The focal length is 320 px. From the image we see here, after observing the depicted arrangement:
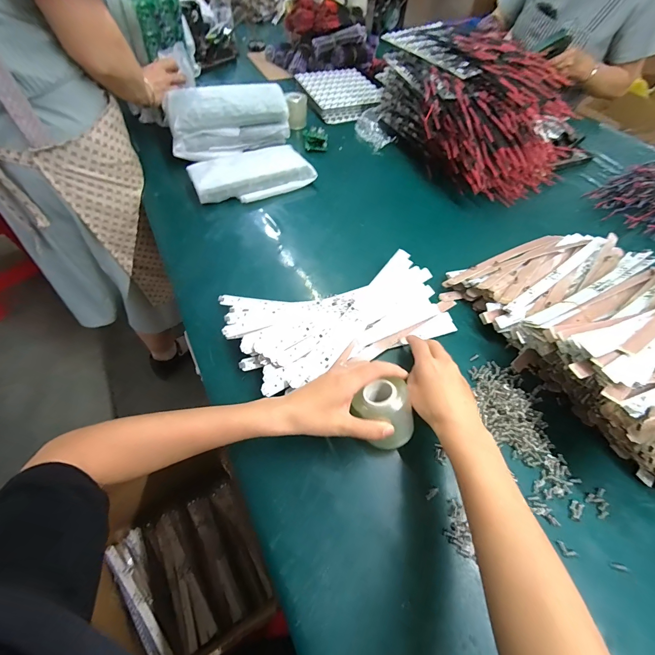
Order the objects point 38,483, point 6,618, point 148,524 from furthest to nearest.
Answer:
point 148,524 → point 38,483 → point 6,618

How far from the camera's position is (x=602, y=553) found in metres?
0.34

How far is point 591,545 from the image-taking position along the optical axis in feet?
1.11

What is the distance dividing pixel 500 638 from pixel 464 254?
520 mm

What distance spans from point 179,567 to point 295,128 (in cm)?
117.9

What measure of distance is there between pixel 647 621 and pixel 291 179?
0.81 meters

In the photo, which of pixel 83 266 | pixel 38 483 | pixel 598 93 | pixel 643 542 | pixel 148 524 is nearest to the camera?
pixel 38 483

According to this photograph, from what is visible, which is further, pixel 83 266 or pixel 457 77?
pixel 83 266

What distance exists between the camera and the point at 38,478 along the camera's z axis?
268 millimetres

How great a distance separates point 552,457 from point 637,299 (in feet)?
0.78

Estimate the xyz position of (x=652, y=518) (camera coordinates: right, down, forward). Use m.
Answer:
(0.371, 0.218, 0.360)

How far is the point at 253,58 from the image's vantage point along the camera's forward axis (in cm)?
112.3

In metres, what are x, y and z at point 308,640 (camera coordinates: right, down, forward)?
(-0.018, 0.284, 0.285)

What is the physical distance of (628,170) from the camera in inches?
30.71

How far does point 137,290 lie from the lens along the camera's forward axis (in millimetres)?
815

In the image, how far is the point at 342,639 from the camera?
287mm

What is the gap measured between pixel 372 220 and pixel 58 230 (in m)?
0.66

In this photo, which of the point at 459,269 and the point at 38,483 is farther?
the point at 459,269

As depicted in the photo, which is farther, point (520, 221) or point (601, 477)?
point (520, 221)

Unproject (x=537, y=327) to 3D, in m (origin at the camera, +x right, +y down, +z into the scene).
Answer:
(0.264, 0.000, 0.398)

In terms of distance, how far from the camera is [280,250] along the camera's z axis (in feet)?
1.84

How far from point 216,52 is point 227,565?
157.8 centimetres

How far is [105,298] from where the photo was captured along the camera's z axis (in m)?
0.87
